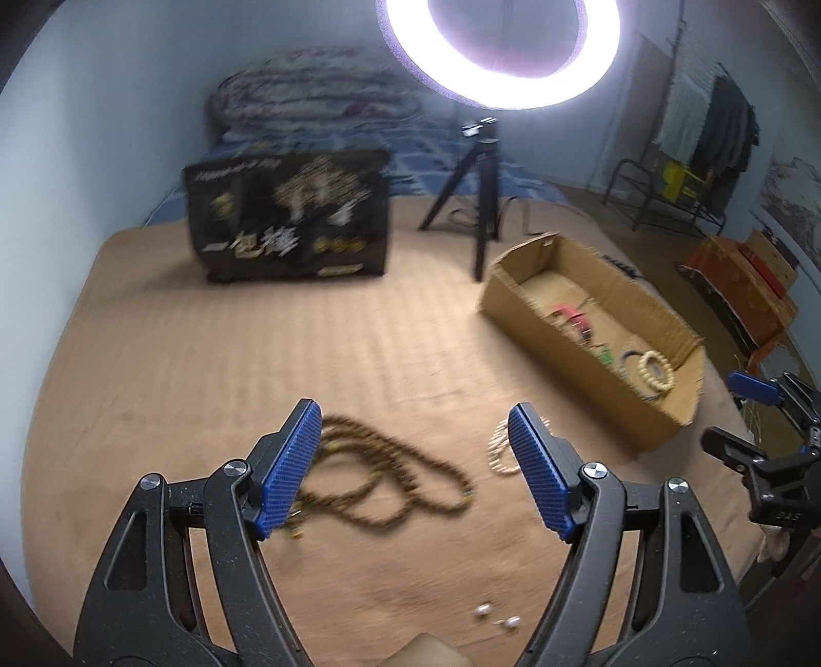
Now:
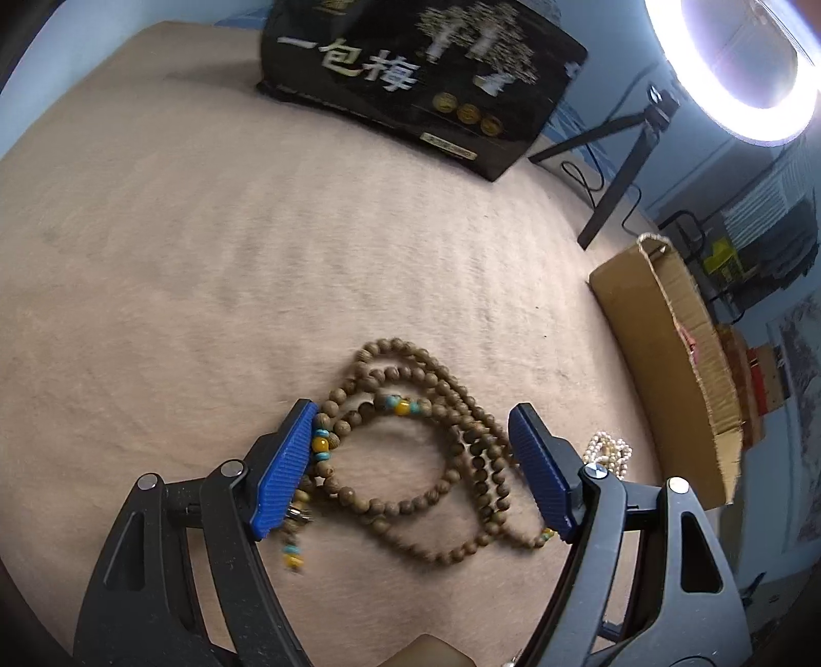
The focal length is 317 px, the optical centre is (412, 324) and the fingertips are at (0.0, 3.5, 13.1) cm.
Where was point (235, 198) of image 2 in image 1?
[224, 368]
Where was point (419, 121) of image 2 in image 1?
[313, 262]
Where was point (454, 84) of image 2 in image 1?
[319, 230]
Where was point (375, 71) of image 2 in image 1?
[269, 246]
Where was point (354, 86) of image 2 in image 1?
[263, 259]
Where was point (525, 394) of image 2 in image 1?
[422, 416]
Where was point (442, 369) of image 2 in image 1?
[359, 421]
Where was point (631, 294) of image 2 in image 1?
[507, 307]
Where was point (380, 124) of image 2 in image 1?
[292, 275]
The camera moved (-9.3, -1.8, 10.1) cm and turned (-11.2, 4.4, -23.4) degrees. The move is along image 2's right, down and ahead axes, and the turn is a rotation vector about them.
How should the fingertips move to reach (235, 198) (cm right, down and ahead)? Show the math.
In image 1: (224, 368)
Lens distortion: too large to triangulate
Depth ≈ 13.8 cm
Right of the camera ≈ -9.2 cm
Down from the camera ≈ -6.6 cm
From the fingertips = (right, down, depth) - fingertips = (-9.2, -6.6, 13.8) - (0.0, 3.5, 13.1) = (-9.2, -10.1, 0.7) cm
Would closing now pinch that exact spot? no
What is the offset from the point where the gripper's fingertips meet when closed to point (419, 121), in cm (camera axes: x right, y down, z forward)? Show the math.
In image 1: (313, 262)
Lens distortion: too large to triangulate
Depth ≈ 20.7 cm
Right of the camera ≈ 0.6 cm
Down from the camera ≈ -15.6 cm
From the fingertips = (right, down, depth) - fingertips = (0.6, -15.6, 20.7) - (0.0, 3.5, 13.1) = (0.6, -19.1, 7.6) cm
Would closing now pinch that exact spot? no
